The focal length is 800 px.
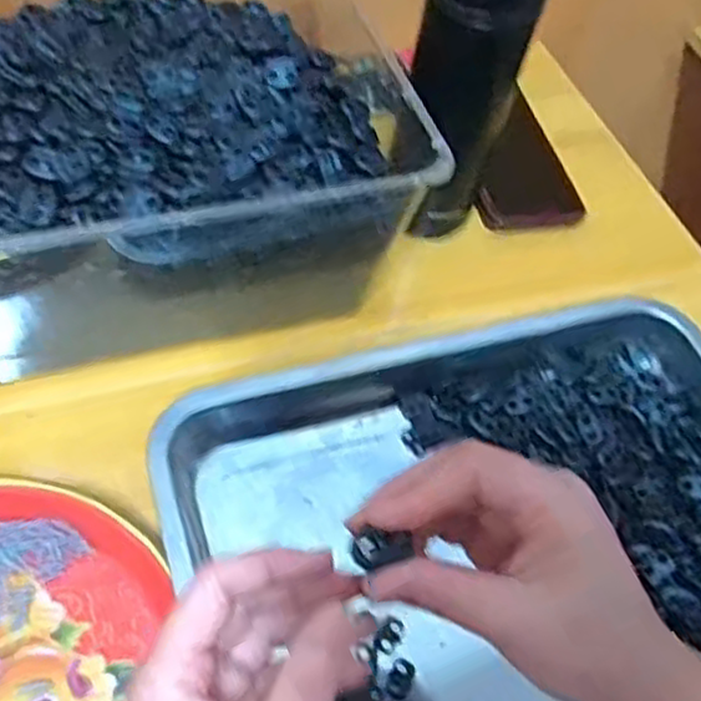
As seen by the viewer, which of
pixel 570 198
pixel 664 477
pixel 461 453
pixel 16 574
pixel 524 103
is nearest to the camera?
pixel 461 453

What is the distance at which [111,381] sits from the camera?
1.648 feet

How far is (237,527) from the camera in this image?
1.480 feet

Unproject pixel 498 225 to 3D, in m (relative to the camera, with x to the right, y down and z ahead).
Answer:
(0.116, -0.099, 0.632)

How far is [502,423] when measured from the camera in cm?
50.8

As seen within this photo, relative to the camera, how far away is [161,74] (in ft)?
1.487

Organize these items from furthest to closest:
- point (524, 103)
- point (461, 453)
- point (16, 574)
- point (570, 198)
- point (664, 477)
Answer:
1. point (524, 103)
2. point (570, 198)
3. point (664, 477)
4. point (16, 574)
5. point (461, 453)

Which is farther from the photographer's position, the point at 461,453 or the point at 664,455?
the point at 664,455

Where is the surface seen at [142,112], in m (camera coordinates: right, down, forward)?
(-0.117, -0.134, 0.436)

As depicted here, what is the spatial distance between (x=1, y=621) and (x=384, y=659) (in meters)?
0.198

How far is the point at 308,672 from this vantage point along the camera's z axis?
257 millimetres

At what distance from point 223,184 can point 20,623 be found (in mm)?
249

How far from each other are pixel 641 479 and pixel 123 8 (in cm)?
48.6

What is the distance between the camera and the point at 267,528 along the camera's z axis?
45.5 centimetres

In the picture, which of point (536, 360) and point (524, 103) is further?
point (524, 103)

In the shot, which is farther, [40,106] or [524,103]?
[524,103]

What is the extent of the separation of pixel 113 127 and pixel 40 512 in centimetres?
21.9

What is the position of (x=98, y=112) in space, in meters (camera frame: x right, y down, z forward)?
(-0.142, -0.135, 0.436)

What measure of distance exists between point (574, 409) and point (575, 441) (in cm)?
2.6

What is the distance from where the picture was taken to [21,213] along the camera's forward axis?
15.83 inches

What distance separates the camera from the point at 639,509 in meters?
0.488

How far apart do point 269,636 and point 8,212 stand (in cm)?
25.1

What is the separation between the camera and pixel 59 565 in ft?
1.395
